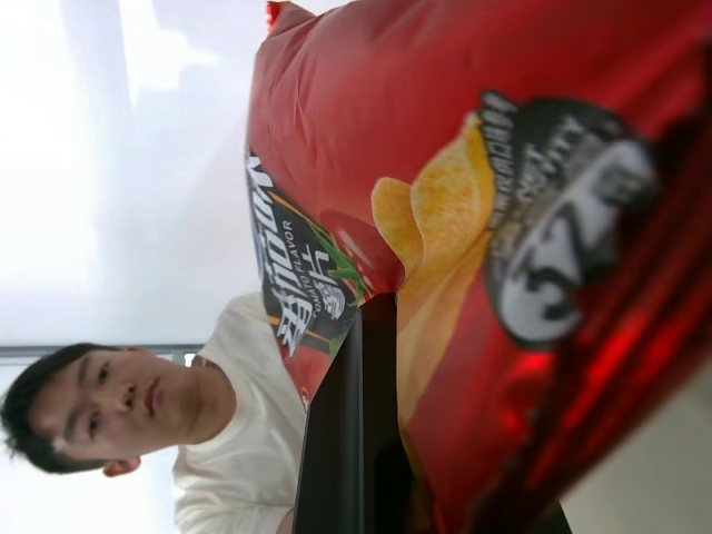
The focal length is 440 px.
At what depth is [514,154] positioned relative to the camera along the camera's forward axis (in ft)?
0.216

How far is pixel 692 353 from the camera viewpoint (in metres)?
0.063

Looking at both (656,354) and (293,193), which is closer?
(656,354)

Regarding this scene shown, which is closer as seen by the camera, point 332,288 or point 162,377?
point 332,288

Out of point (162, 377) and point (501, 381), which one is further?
point (162, 377)

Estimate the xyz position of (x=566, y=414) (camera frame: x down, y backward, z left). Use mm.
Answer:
(21, -62, -30)

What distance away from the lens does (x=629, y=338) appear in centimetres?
6.2

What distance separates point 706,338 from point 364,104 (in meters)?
0.063

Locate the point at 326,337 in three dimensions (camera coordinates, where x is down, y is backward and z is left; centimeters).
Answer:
(2.0, -12.6, 0.8)

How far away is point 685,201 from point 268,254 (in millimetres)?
109

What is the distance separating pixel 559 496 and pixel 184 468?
0.708m

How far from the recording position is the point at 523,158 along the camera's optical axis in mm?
65

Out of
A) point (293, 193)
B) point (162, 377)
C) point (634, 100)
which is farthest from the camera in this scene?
point (162, 377)

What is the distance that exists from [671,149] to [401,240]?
0.041 metres

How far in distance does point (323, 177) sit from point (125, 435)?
0.640 metres

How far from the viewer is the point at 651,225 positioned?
0.061m

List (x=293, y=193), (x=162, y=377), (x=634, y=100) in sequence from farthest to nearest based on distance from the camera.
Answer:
(x=162, y=377), (x=293, y=193), (x=634, y=100)

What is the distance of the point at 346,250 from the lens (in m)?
0.101

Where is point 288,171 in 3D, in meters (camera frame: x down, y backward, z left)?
(-0.024, -0.110, 0.017)

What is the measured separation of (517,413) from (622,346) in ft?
0.058

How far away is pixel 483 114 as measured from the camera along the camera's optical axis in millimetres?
68

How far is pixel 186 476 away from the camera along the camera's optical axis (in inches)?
25.38

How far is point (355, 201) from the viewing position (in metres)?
0.086
